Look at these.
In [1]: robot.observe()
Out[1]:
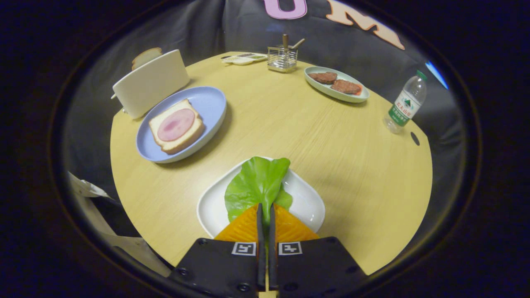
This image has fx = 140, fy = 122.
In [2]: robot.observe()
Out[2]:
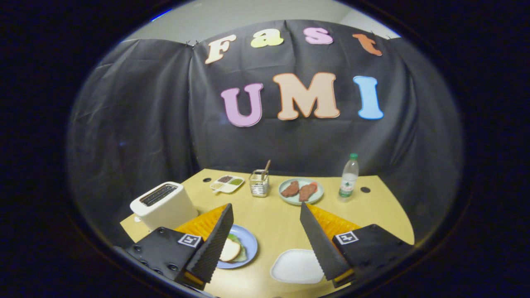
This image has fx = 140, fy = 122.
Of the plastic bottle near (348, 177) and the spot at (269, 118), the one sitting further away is the spot at (269, 118).
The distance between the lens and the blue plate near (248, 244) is 307 mm.
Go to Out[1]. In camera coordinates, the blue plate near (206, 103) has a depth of 255 mm.
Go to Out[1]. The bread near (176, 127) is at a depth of 198 mm.
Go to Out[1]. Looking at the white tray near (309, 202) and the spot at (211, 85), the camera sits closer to the white tray near (309, 202).
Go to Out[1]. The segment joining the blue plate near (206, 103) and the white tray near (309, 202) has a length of 287 mm.
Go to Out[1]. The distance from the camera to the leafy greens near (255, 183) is 147 mm.
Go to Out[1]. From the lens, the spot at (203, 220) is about 140 mm away.
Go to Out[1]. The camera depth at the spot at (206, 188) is 175 mm.
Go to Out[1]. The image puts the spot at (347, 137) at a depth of 225 mm.
